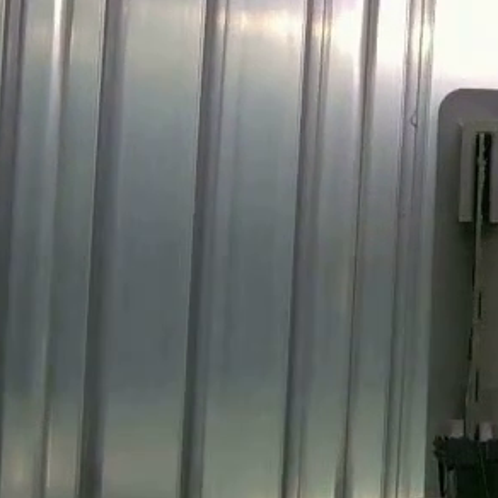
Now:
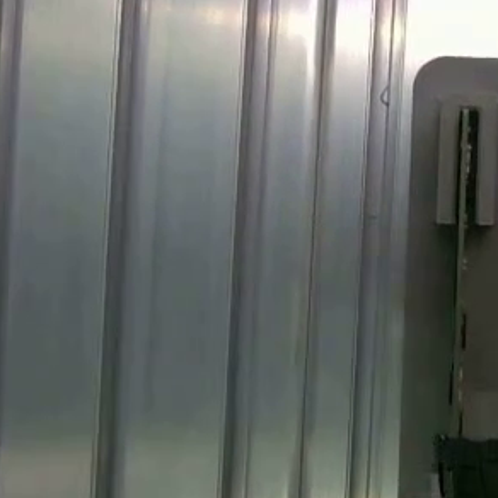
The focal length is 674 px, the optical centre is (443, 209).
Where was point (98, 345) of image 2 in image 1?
[184, 318]
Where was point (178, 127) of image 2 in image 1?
[249, 143]
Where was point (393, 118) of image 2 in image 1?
[421, 136]
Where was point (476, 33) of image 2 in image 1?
[488, 69]
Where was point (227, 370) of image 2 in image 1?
[289, 338]
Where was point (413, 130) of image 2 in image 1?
[438, 146]
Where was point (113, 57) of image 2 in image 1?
[196, 87]
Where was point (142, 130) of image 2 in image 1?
[220, 146]
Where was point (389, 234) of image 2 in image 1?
[418, 229]
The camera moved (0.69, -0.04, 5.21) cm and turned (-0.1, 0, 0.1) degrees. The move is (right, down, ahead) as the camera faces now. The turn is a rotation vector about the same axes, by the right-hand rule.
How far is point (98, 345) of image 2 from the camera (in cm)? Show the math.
Same point in image 1: (184, 318)
Lens distortion: small
With the camera's turn undone = (184, 318) rotated by (0.1, 0, -0.1) degrees = (184, 317)
Disparity in x = 184 - 98 = 86 px
Pixels from centre = 184 - 443 = -259 px
Depth = (focal length * move right - pixels from centre * move ahead) / disparity = (674 * 0.69 - (-259) * 5.21) / 86 = (465.06 - (-1349.39)) / 86 = 1814.45 / 86 = 21.1 cm
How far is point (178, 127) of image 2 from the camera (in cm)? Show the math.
Same point in image 1: (249, 143)
Lens distortion: small
With the camera's turn undone = (249, 143) rotated by (0.1, 0, -0.1) degrees = (249, 142)
Disparity in x = 249 - 178 = 71 px
Pixels from centre = 249 - 443 = -194 px
Depth = (focal length * move right - pixels from centre * move ahead) / disparity = (674 * 0.69 - (-194) * 5.21) / 71 = (465.06 - (-1010.74)) / 71 = 1475.8 / 71 = 20.8 cm
